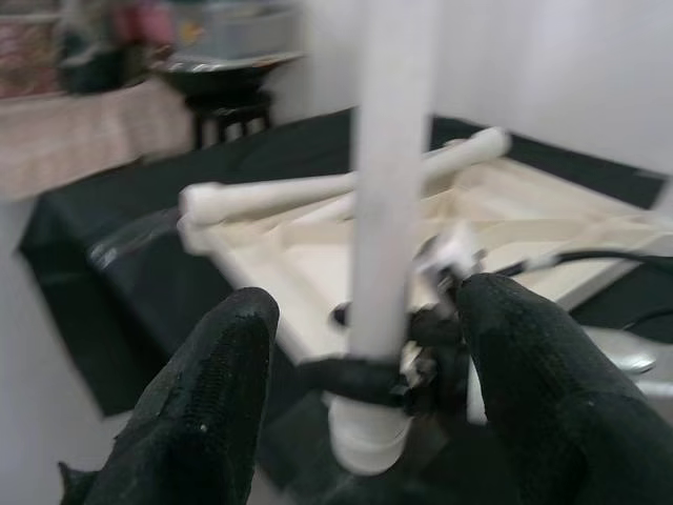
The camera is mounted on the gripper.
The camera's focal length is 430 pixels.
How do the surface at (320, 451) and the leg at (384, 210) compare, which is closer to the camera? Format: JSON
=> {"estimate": "leg at (384, 210)"}
